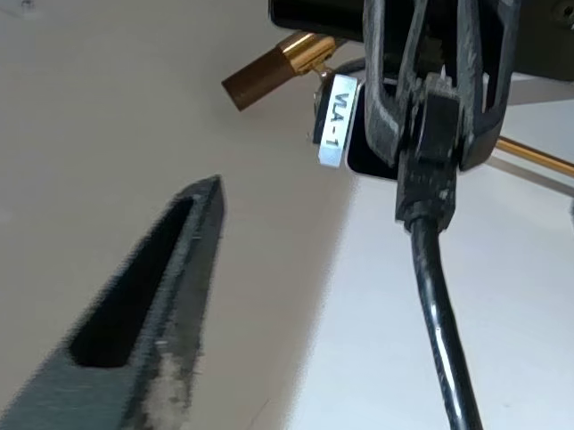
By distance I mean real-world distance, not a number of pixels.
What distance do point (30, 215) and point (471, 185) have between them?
1.328 feet

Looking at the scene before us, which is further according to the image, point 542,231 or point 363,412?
point 542,231

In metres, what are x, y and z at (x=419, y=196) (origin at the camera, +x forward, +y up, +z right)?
(0.117, 0.004, 0.027)

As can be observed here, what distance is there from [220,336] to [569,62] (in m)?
0.329

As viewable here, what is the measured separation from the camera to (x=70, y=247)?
1.468 feet

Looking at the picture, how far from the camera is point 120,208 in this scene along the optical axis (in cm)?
47.3

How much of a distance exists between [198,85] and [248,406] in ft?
0.978

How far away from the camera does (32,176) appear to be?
18.50 inches

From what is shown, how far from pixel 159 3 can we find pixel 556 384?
0.525 meters

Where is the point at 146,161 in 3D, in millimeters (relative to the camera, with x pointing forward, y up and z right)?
(501, 45, -116)

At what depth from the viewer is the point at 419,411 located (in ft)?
1.453

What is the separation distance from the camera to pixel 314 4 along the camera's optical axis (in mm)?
185

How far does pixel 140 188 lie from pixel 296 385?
20.2cm

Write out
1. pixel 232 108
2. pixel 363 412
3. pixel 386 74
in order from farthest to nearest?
pixel 232 108
pixel 363 412
pixel 386 74

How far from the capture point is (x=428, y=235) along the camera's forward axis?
0.382ft

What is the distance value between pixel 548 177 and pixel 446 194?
57.0 centimetres

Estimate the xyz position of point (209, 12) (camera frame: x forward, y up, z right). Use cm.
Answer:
(60.6, 20.8, -7.7)

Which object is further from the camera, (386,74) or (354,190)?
(354,190)

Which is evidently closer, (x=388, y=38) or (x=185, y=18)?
(x=388, y=38)

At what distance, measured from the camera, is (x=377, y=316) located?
480 mm

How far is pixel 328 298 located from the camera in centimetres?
47.7

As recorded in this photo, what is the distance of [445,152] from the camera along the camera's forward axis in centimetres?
11.9

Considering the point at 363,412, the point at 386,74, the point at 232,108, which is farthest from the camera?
the point at 232,108
